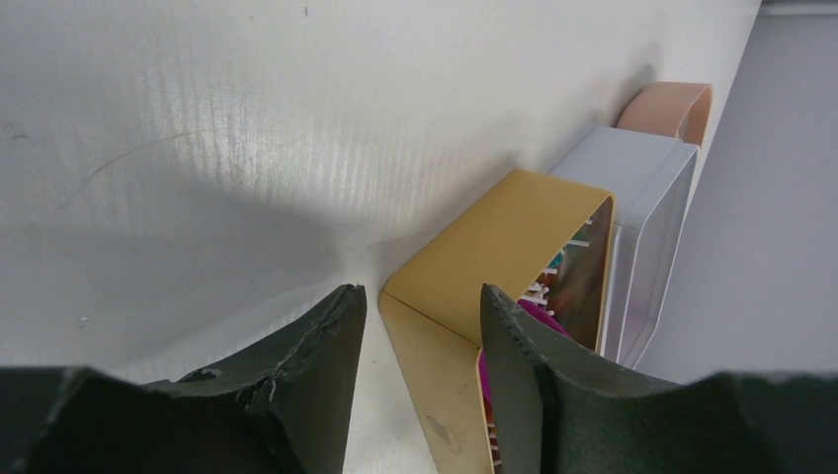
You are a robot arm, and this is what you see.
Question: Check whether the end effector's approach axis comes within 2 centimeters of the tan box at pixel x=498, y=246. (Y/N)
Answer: N

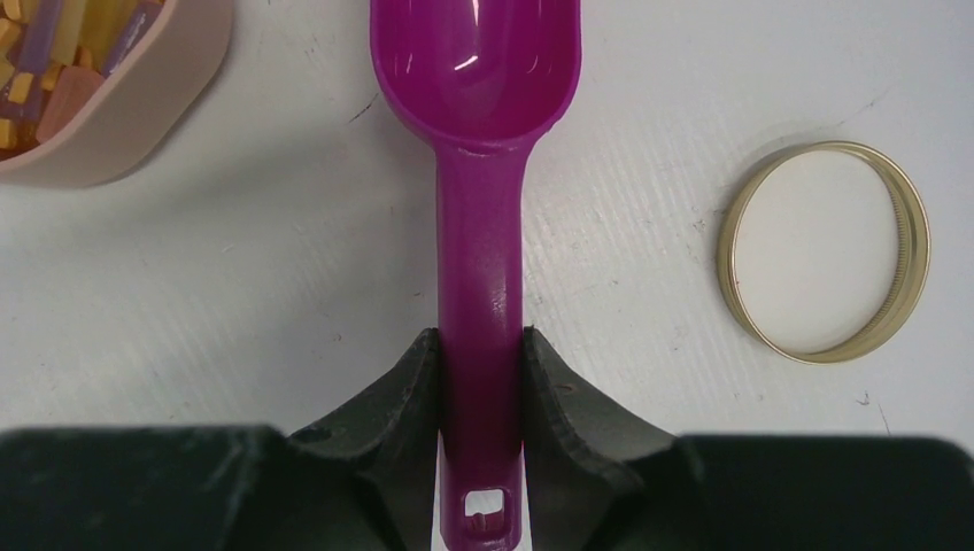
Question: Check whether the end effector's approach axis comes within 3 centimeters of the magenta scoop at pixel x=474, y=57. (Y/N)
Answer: N

